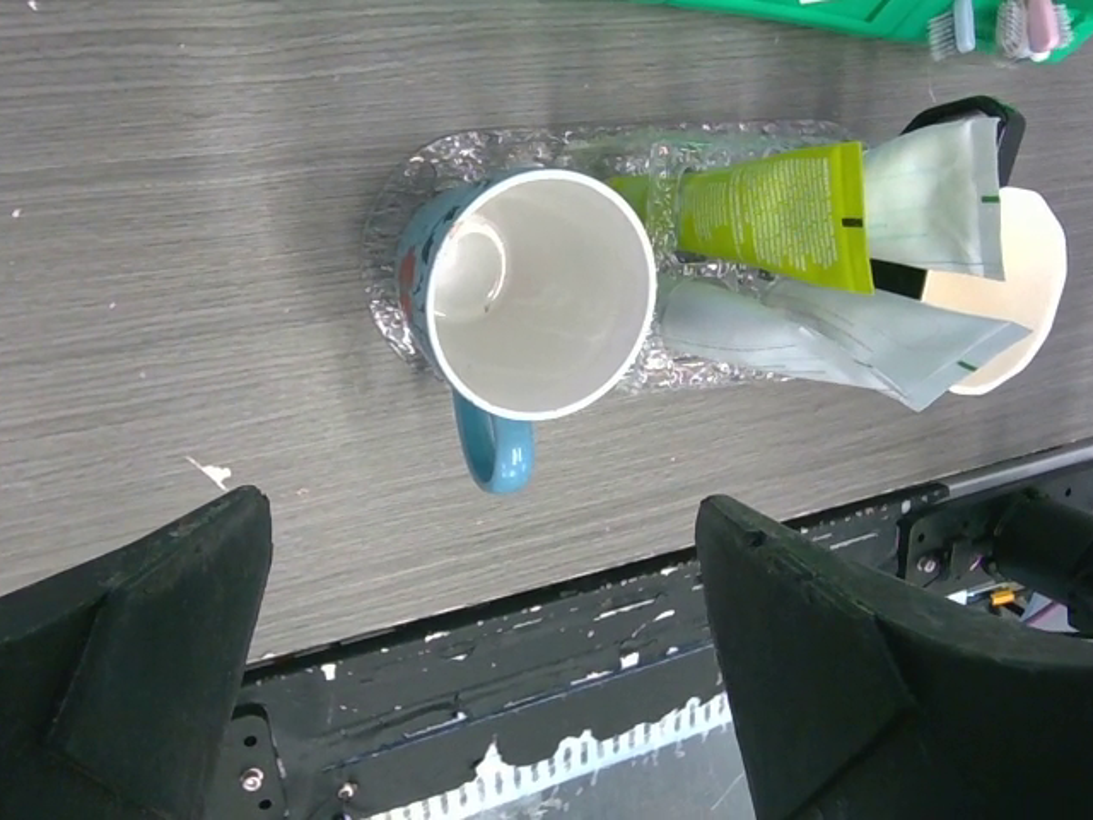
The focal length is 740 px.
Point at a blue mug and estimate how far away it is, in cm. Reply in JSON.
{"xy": [526, 257], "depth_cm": 31.7}
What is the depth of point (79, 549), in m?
0.316
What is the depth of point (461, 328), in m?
0.328
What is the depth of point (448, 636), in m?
0.392
